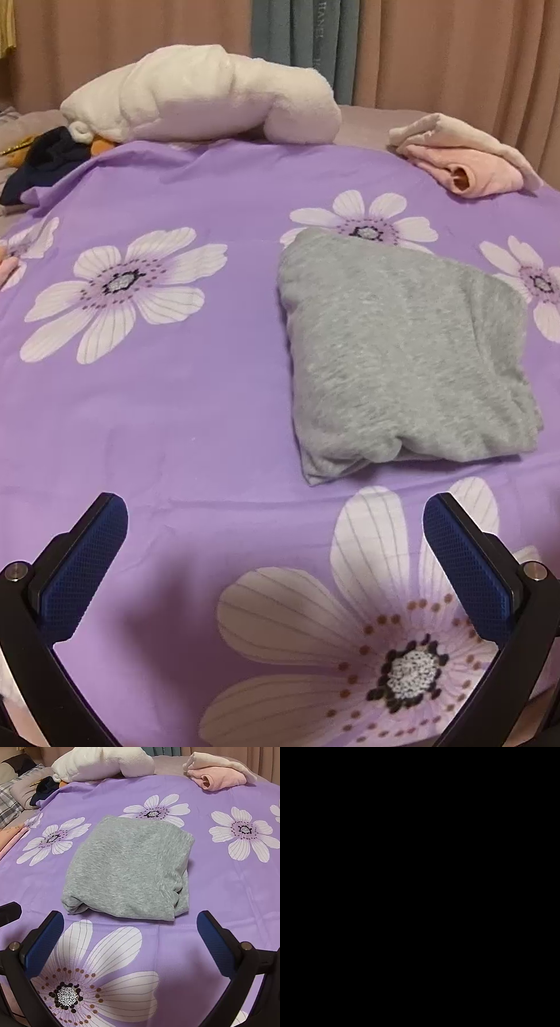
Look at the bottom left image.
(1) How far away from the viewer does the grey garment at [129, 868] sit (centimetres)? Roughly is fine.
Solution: Around 26 centimetres.
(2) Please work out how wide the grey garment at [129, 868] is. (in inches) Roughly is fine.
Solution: Around 8 inches.
